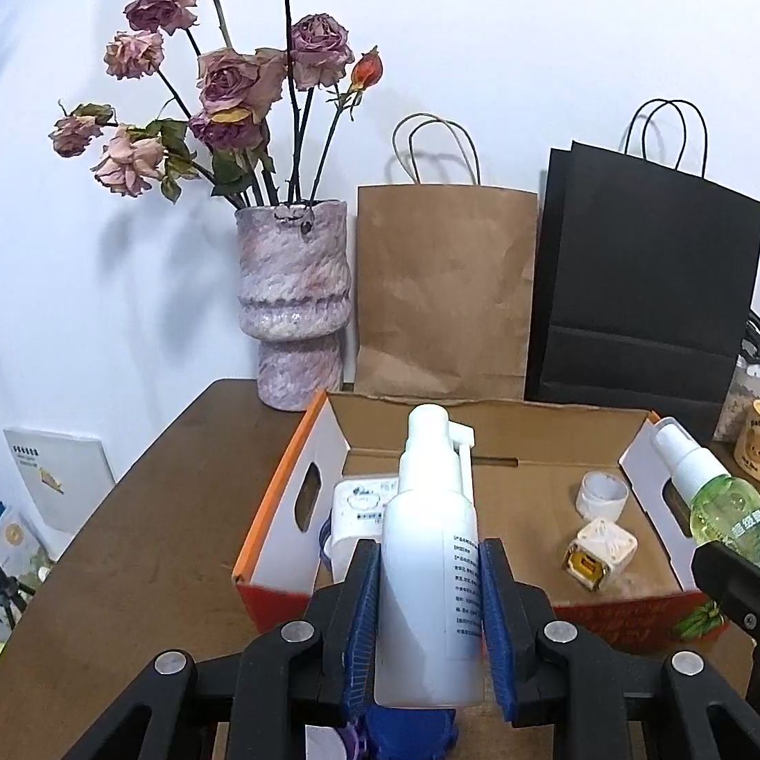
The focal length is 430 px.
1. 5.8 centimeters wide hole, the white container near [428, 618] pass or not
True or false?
true
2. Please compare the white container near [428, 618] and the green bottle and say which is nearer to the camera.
the white container
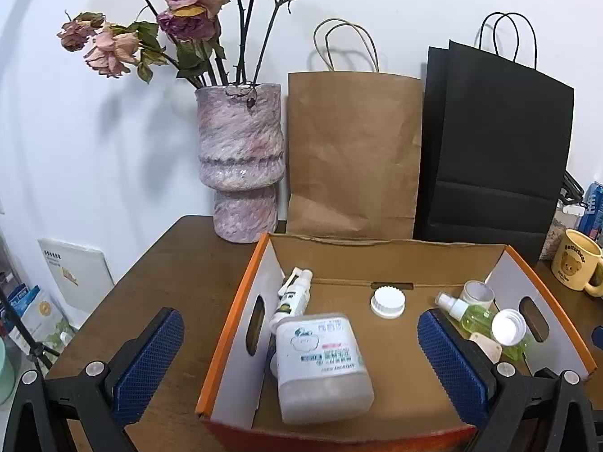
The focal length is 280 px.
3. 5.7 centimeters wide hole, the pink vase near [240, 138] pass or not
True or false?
false
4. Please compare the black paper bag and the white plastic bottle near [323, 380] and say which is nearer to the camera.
the white plastic bottle
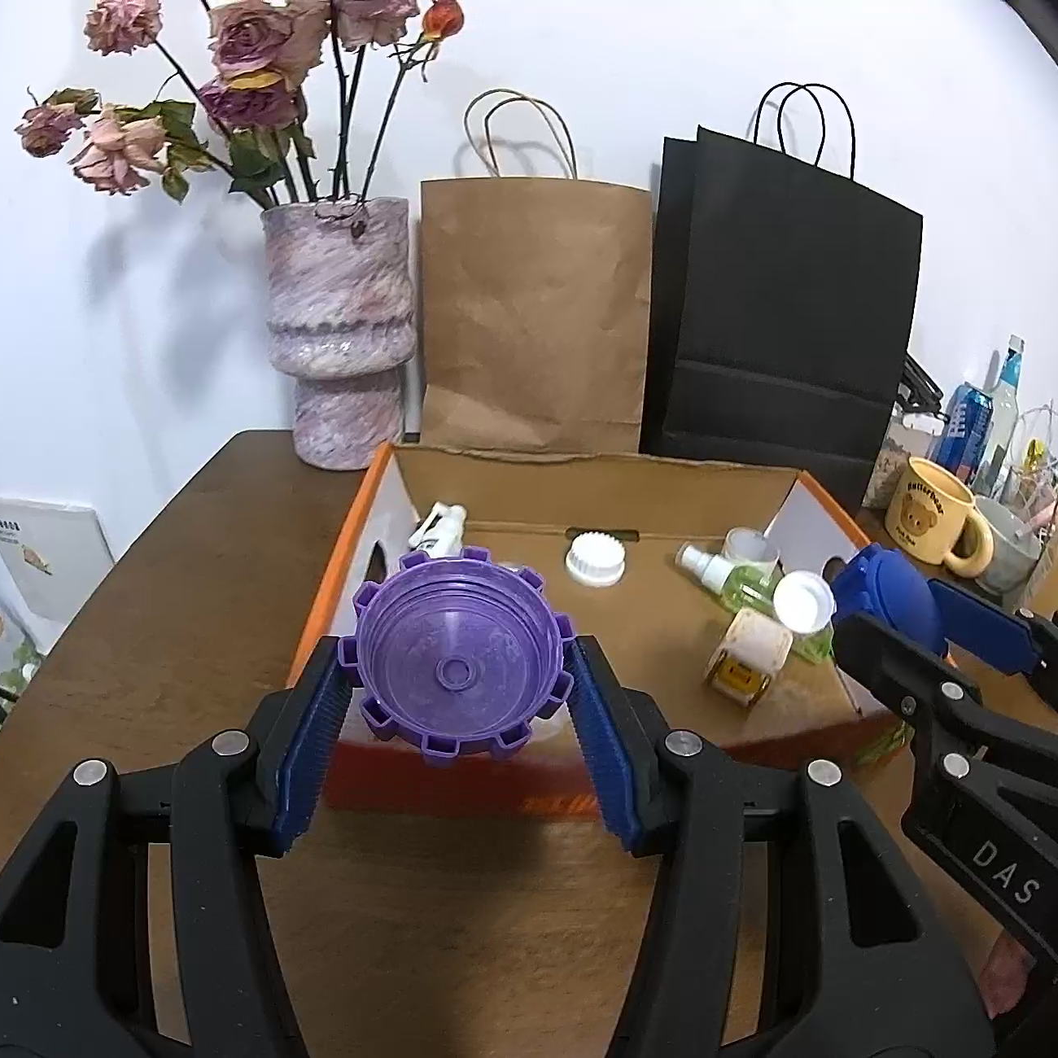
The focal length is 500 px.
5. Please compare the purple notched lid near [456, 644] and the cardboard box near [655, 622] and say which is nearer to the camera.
the purple notched lid
